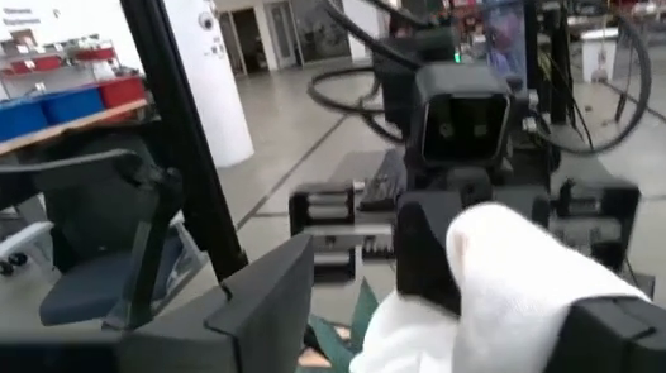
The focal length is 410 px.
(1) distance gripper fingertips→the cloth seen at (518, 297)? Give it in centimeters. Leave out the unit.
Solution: 3.2
